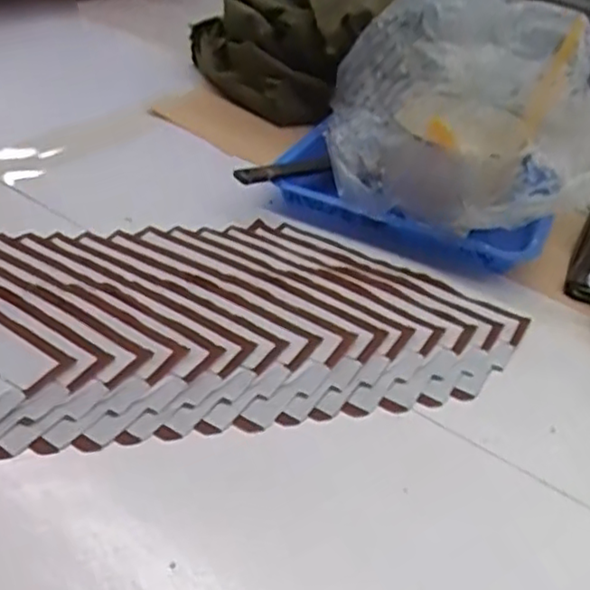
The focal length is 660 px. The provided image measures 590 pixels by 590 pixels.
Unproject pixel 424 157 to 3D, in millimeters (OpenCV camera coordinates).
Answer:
(116, -123, 602)

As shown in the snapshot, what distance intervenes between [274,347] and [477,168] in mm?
253

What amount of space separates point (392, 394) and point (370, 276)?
0.137 metres

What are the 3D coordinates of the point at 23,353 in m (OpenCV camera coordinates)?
(-0.193, 0.042, 0.463)

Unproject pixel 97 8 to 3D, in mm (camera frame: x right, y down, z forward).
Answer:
(-318, -459, 1071)

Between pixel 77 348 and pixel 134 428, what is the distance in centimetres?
8.6

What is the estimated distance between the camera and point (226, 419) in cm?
45.2

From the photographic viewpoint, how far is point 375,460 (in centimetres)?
43.4

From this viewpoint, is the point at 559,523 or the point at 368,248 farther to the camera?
the point at 368,248

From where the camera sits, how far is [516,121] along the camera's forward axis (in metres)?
0.575

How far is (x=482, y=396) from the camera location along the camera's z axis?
0.496 metres

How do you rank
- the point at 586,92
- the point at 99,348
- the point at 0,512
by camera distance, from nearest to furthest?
1. the point at 0,512
2. the point at 99,348
3. the point at 586,92

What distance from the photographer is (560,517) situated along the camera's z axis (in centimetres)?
41.7

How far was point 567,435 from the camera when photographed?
0.472m

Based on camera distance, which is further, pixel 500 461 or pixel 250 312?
pixel 250 312

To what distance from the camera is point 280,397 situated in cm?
46.8

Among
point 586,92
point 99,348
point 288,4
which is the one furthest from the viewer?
point 288,4

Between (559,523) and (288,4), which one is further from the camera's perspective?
(288,4)

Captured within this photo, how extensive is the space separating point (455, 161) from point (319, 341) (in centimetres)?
21.7

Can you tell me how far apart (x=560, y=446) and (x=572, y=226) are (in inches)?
11.29

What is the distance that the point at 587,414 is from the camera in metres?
0.490

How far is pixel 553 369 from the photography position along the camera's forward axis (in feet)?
1.721

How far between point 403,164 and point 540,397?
0.244 m
